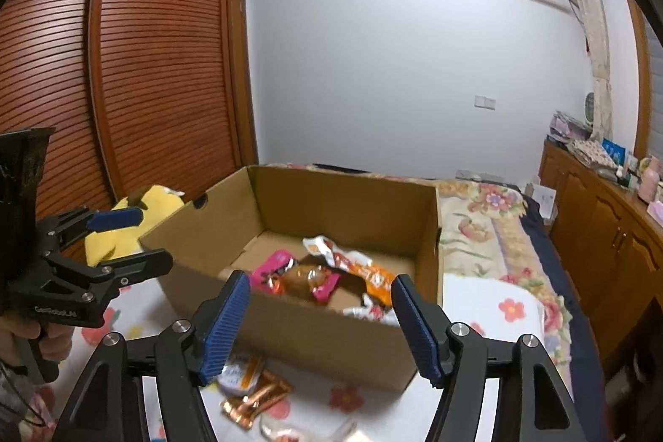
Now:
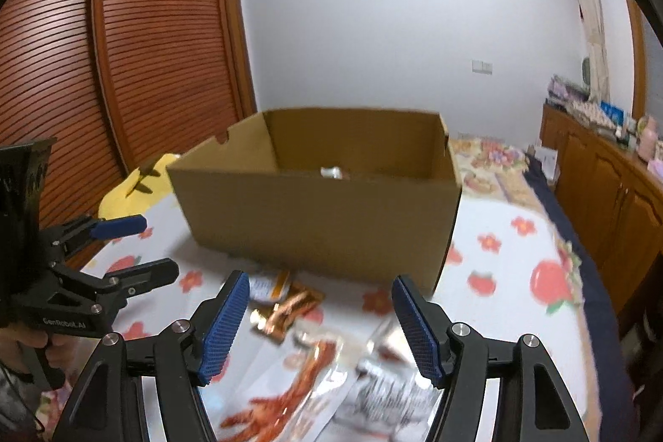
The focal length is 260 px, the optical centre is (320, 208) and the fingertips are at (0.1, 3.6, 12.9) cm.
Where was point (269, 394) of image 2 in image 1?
out of view
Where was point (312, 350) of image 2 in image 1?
out of view
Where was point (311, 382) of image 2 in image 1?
out of view
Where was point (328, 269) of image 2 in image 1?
[299, 360]
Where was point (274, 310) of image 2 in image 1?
[242, 401]
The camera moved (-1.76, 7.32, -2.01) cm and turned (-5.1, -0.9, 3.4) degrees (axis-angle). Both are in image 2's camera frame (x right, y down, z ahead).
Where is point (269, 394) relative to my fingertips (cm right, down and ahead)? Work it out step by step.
In image 1: out of view, so can't triangulate
Depth by eye ≈ 15.2 cm
Right of the camera ≈ -3.7 cm
Down from the camera ≈ 13.7 cm
From the fingertips = (right, down, depth) - fingertips = (-3.7, 13.7, 15.2) - (0.1, 3.6, 12.9) = (-3.8, 10.1, 2.3) cm
Between the fingers? no
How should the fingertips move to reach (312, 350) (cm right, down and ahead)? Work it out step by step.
In image 1: out of view, so can't triangulate
Depth by eye ≈ 18.4 cm
Right of the camera ≈ -0.7 cm
Down from the camera ≈ 11.3 cm
From the fingertips = (right, down, depth) - fingertips = (-0.7, 11.3, 18.4) - (0.1, 3.6, 12.9) = (-0.8, 7.7, 5.5) cm
Between the fingers? no
